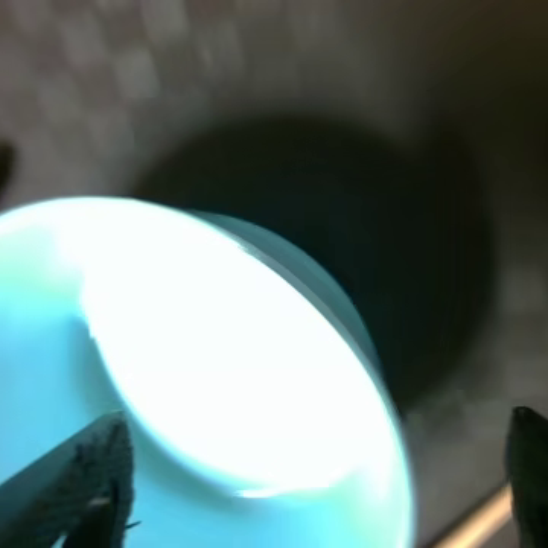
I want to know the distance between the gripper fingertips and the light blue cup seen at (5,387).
About 3.9 in.
